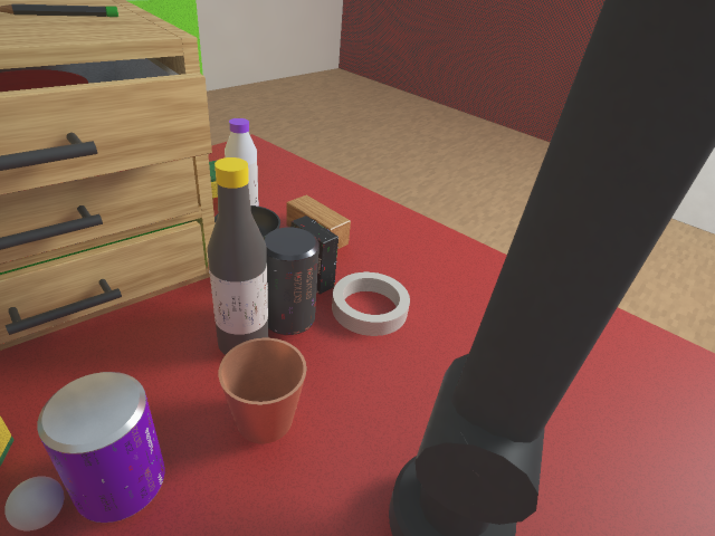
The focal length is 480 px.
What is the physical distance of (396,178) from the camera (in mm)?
2420

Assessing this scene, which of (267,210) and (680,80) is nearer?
(680,80)

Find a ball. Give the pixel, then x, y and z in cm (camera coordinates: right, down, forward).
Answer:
[34,503], at (-25.2, 18.4, 37.1)

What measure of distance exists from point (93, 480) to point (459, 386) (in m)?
0.281

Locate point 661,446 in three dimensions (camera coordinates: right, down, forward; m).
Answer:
(0.328, 0.192, 0.514)

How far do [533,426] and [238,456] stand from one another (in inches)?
11.41

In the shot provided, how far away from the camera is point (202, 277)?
2.171 feet

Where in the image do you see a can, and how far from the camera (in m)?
(103,444), 0.340 m

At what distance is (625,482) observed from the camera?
0.474 m

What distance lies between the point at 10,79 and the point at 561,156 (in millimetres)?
636

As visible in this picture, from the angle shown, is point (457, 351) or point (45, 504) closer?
point (45, 504)

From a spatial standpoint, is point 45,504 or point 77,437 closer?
point 77,437

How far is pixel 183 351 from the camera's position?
0.556 m

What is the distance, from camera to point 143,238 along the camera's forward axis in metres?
0.565

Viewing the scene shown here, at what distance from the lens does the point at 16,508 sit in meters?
0.368

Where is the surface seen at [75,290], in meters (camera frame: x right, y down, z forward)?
(-0.320, 0.026, 0.539)

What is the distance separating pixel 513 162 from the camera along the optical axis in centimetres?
273.1

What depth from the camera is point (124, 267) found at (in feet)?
1.849

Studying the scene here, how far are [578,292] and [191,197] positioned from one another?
0.471m
